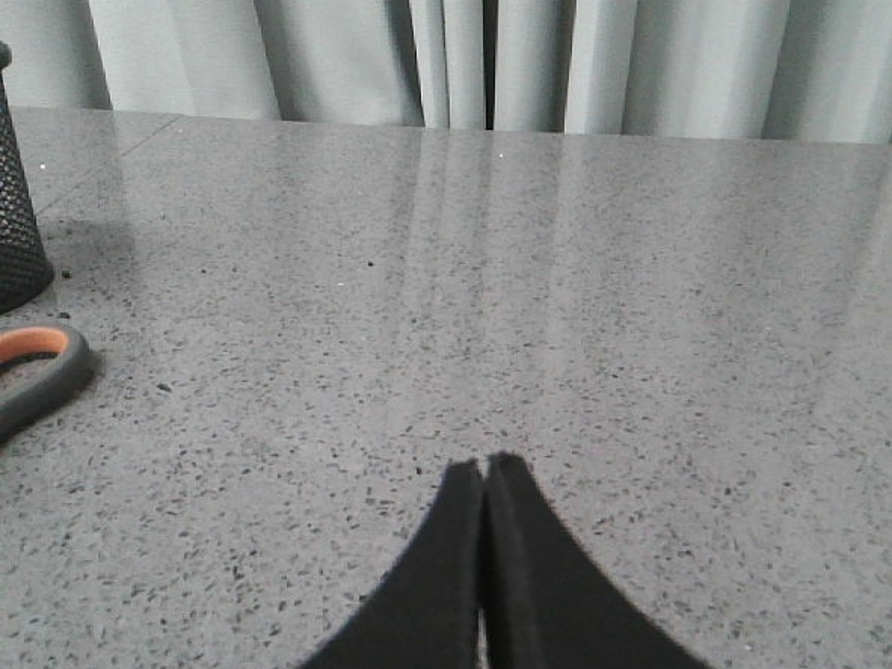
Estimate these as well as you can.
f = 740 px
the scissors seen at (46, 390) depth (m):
0.242
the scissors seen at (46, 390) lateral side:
left
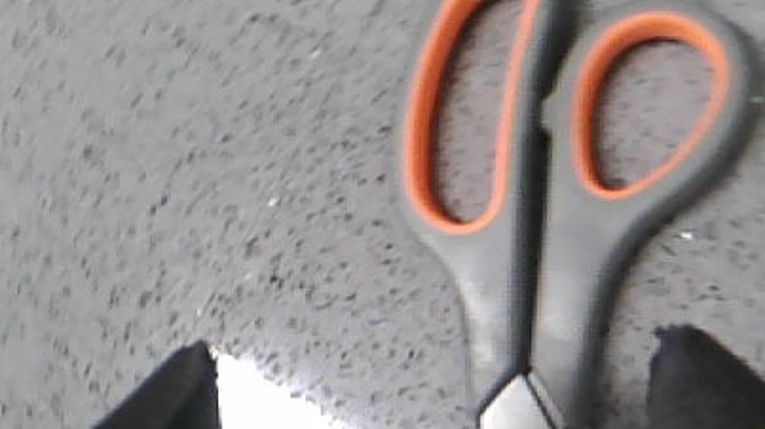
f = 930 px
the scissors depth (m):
0.196
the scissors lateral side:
right
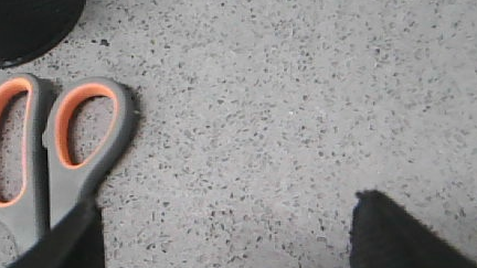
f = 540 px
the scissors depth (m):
0.240
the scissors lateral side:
left
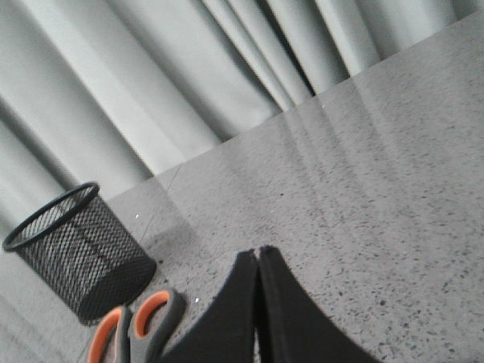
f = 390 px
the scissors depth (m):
0.268
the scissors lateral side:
left
